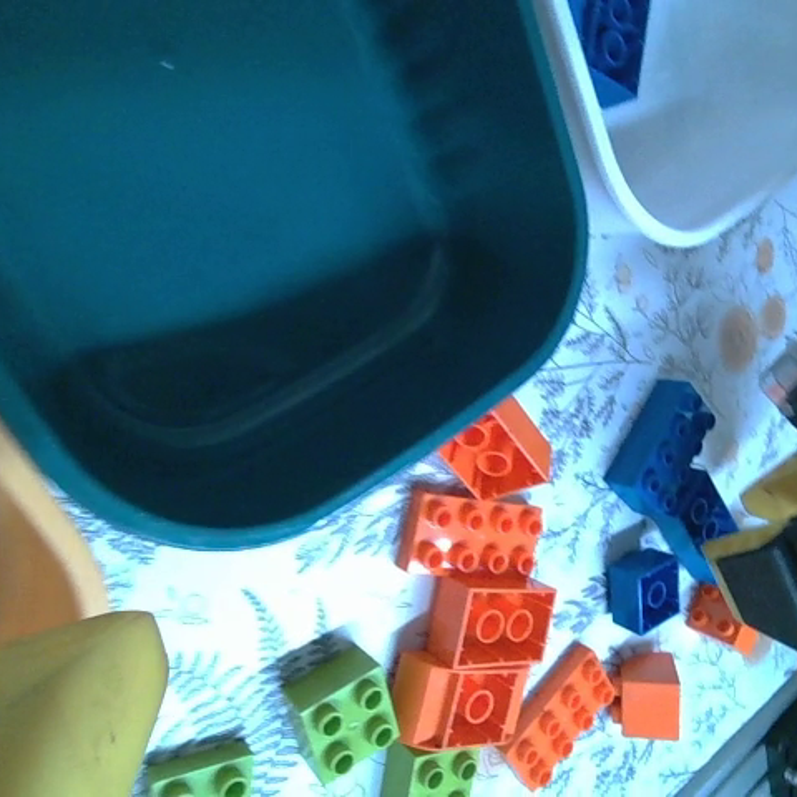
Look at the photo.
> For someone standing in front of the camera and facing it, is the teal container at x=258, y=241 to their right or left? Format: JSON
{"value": "right"}
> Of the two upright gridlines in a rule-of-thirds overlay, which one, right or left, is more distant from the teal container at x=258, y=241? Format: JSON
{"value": "right"}
